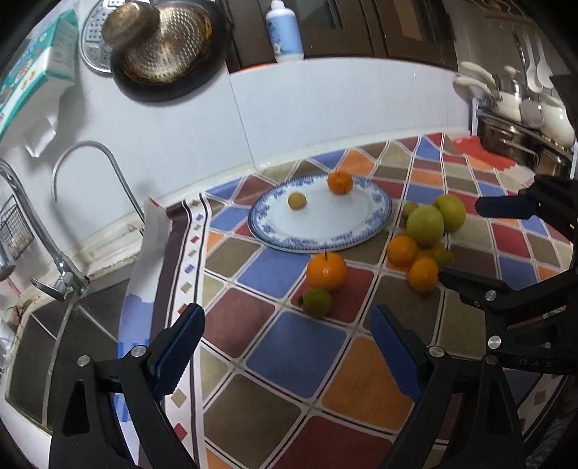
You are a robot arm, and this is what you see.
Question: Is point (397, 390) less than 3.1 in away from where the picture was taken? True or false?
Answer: false

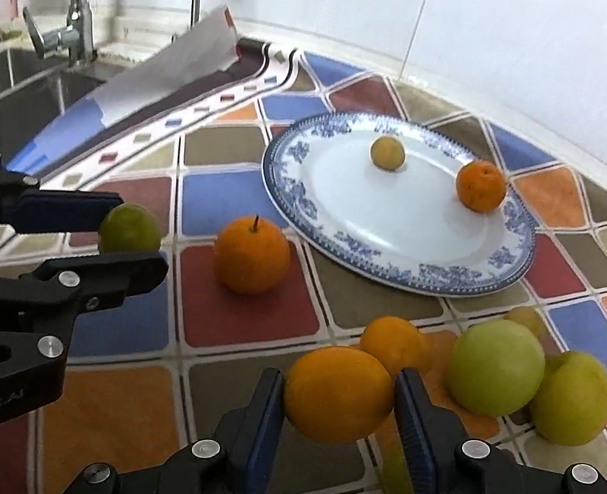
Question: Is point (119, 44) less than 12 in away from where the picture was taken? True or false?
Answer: false

